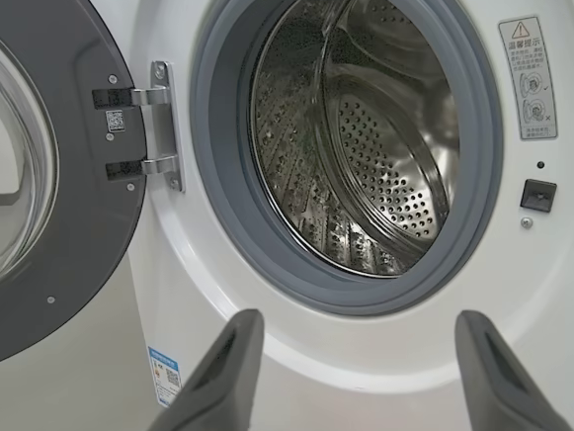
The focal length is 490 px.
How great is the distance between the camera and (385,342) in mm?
461

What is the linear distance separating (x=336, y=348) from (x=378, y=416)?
8.4 centimetres

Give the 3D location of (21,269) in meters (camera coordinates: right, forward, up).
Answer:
(-0.267, 0.515, -0.056)

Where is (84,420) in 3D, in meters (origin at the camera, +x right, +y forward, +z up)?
(-0.326, 0.775, -0.329)

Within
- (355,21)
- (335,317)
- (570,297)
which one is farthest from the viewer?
(355,21)

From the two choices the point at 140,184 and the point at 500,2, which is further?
the point at 140,184

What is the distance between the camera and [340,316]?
1.624ft

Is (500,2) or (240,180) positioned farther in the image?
(240,180)

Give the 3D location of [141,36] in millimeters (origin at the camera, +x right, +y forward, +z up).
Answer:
(-148, 545, 181)

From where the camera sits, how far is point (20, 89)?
1.560ft

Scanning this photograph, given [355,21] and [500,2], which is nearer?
[500,2]

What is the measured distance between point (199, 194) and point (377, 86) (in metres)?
0.36

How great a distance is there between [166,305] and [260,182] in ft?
0.69

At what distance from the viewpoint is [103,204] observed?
54.4 cm

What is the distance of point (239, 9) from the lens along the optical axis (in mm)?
467

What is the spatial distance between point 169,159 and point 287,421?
13.18 inches

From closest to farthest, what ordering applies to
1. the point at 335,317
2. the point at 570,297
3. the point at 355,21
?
the point at 570,297
the point at 335,317
the point at 355,21

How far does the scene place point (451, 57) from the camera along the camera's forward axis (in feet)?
1.16

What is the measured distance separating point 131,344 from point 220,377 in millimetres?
967

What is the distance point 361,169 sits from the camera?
2.691 feet

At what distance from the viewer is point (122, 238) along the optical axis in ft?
1.85

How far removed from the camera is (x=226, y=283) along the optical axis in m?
0.59

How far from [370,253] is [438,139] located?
19.9cm
